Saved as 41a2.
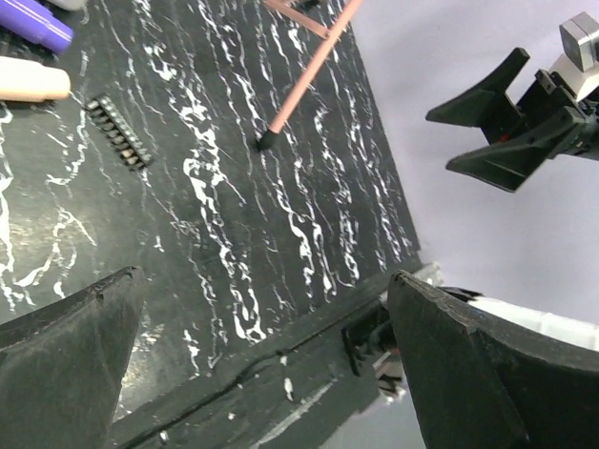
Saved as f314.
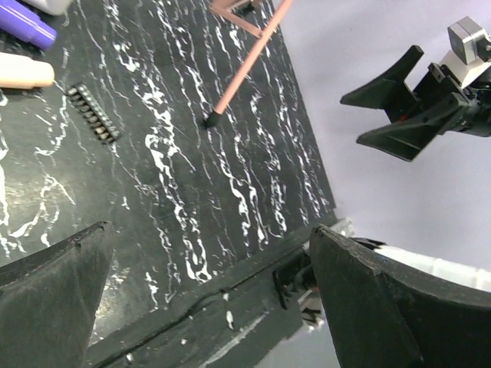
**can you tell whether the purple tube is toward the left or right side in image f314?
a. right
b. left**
b

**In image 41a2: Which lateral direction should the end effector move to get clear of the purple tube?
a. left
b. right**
b

